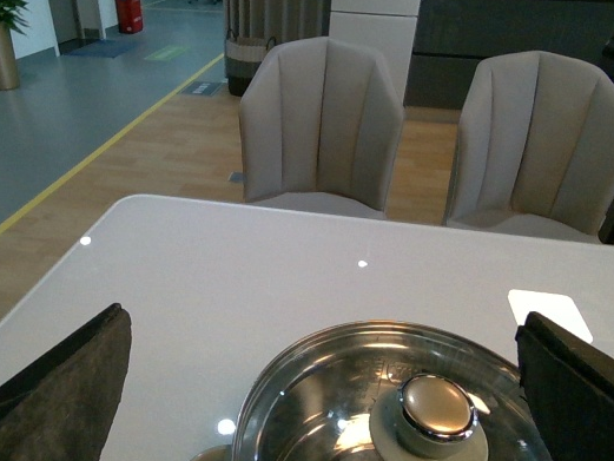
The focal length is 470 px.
Q: How far from the camera would you say the spot at pixel column 304, row 133 is?
A: About 58.2 in.
Q: Could you estimate how far the spot at pixel column 10, row 315 is from the camera?
A: About 23.1 in.
Q: what is distance between the spot at pixel column 480, row 91 and the spot at pixel column 10, row 315
A: About 48.5 in.
Q: whether the spot at pixel column 290, row 218 is farther from the viewer than the spot at pixel column 311, row 182
(Y/N)
A: N.
Q: Please tell me the depth of the spot at pixel column 99, row 343 as seen from the camera.
A: About 3.3 in.
Q: i need the depth for the spot at pixel column 480, row 91
A: About 51.7 in.
Q: distance camera the spot at pixel column 525, row 303
A: About 26.7 in.
